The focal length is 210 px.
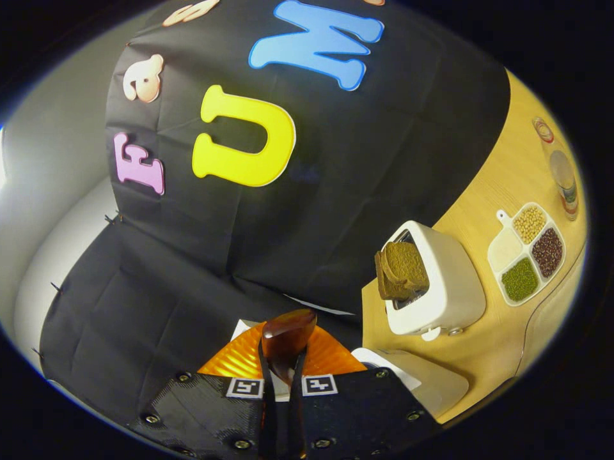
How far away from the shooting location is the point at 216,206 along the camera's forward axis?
60.7 centimetres

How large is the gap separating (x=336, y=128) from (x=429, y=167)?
0.821ft

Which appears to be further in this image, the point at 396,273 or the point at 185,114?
the point at 185,114

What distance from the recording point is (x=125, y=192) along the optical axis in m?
0.627

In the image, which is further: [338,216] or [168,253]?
[168,253]

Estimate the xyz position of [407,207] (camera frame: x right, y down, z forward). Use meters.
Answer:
(0.272, -0.067, 0.509)

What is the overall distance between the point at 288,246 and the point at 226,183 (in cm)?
29.8

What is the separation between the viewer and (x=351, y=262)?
65.5 centimetres

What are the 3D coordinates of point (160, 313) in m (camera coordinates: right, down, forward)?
(-0.668, 0.448, 0.710)

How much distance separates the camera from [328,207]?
555 mm

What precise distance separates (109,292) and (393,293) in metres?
1.174

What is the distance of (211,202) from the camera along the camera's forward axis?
1.970 feet

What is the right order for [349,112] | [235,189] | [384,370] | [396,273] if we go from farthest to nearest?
1. [235,189]
2. [349,112]
3. [396,273]
4. [384,370]

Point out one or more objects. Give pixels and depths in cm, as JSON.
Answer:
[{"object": "single toaster", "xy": [435, 281], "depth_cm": 23.8}]

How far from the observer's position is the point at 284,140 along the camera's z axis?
456 mm

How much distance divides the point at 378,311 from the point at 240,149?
651mm

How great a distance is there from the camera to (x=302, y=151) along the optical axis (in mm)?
469

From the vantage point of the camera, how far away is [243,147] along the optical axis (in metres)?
0.482
